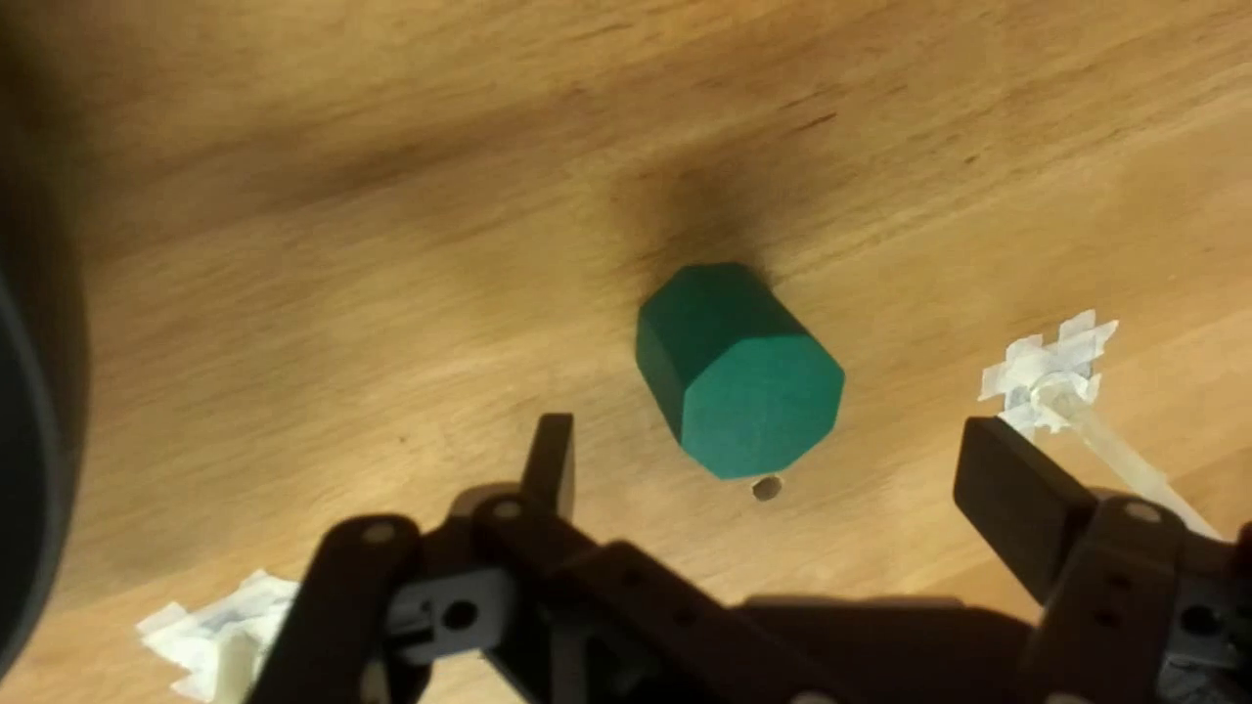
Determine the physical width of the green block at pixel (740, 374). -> About 1.4in
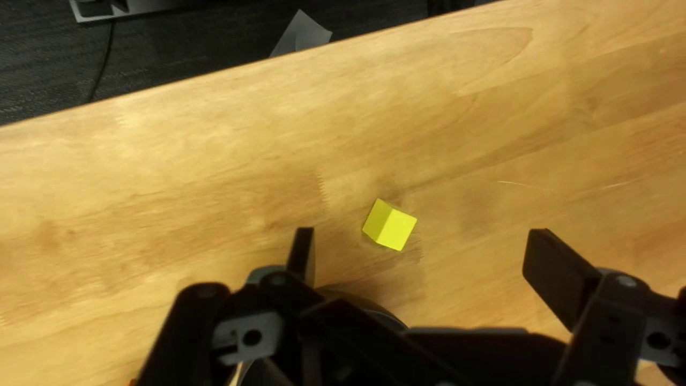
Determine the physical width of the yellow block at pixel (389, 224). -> About 1.6in
